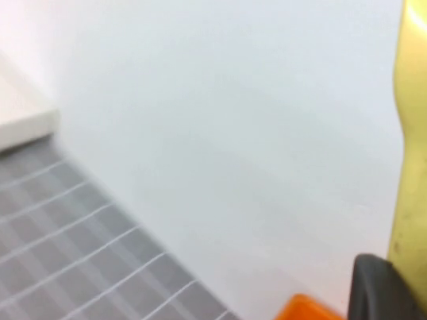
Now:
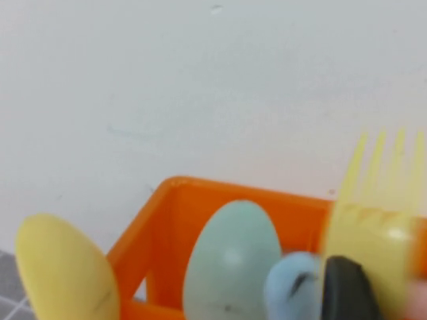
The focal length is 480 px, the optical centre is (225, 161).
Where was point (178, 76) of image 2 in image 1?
[317, 214]
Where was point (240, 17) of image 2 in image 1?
[371, 205]
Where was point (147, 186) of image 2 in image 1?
[272, 260]
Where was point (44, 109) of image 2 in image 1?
[224, 188]
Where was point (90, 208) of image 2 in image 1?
[229, 253]
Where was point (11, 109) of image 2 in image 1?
[203, 178]
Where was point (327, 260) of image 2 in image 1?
on the gripper
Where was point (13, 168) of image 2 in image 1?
[189, 208]
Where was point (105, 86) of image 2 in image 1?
[268, 196]
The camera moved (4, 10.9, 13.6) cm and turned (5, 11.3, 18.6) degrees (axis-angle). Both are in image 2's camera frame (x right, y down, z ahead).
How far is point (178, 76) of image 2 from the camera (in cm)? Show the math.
In image 1: (317, 214)
Lens distortion: small
With the camera's turn undone = (317, 214) rotated by (-5, -11.3, -18.6) degrees = (242, 238)
Parallax in y = 238 − 76 = 162 px
Pixels from centre = 238 − 161 = 77 px
Depth = (focal length × move down − pixels from centre × move ahead) ÷ parallax = (480 × 10.9 − 77 × 13.6) ÷ 162 = (5232 − 1047.2) ÷ 162 = 4184.8 ÷ 162 = 25.8 cm
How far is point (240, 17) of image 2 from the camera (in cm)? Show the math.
In image 1: (371, 205)
Lens distortion: small
With the camera's turn undone = (371, 205) rotated by (-5, -11.3, -18.6) degrees = (287, 212)
Parallax in y = 212 − 17 = 195 px
Pixels from centre = 212 − 161 = 51 px
Depth = (focal length × move down − pixels from centre × move ahead) ÷ parallax = (480 × 10.9 − 51 × 13.6) ÷ 195 = (5232 − 693.6) ÷ 195 = 4538.4 ÷ 195 = 23.3 cm
